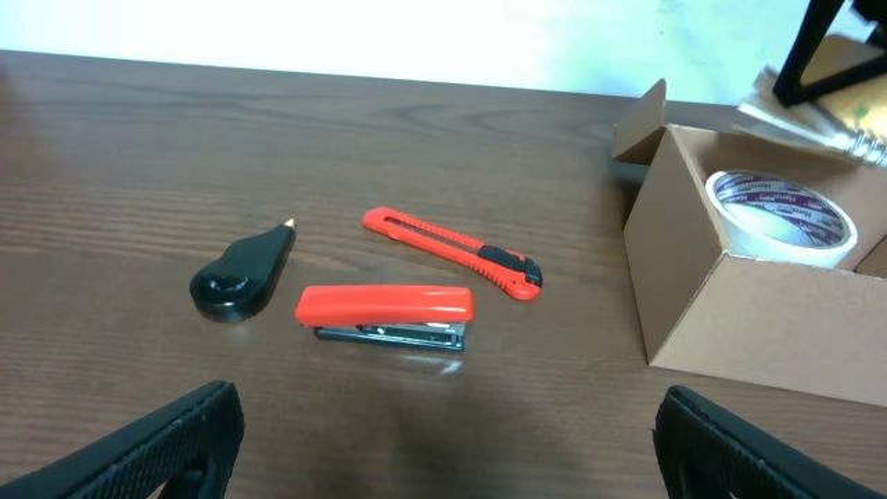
With respect to the gripper, is the roll located on the left or on the right? Tell me briefly. Confirmed: right.
Left of the end effector or right of it, where's the red box cutter at (506,268)? Tell me briefly. Right, I think.
Fingertips: closer than 100 mm to the red stapler at (408,316)? True or false? false
